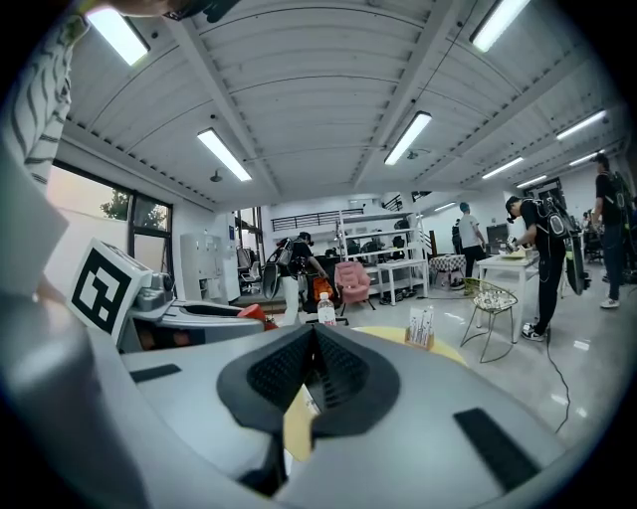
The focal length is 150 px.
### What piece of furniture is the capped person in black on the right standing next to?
The person is standing next to a white table.

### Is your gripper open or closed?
Nearly closed, with a narrow gap

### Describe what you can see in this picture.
A wide fisheye view past a gripper with black fingers shows a bright white workshop-like room with several people standing, white tables and shelves, chairs, and long ceiling lights.

### I need to know: is the spot at (x=251, y=313) nearer the camera than the spot at (x=434, y=132) is? Return JSON.
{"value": true}

